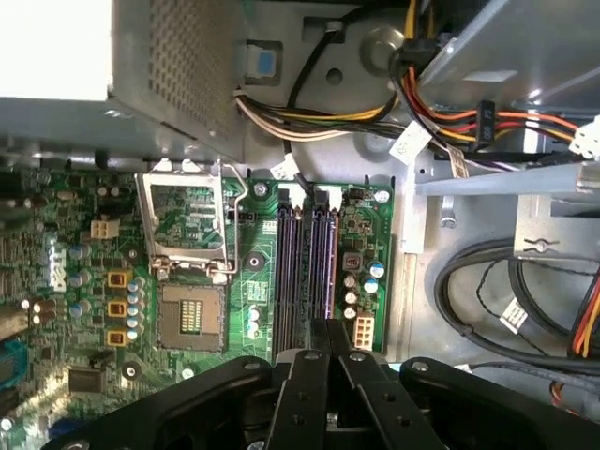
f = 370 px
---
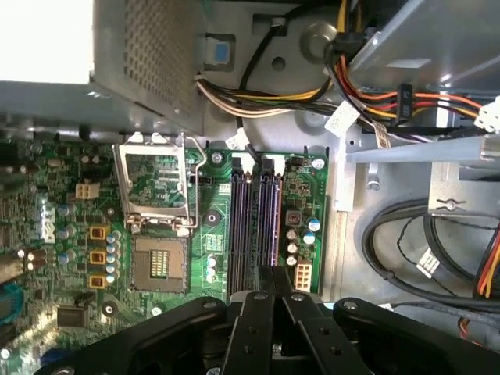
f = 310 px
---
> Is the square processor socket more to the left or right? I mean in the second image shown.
Left.
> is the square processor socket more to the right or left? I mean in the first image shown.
Left.
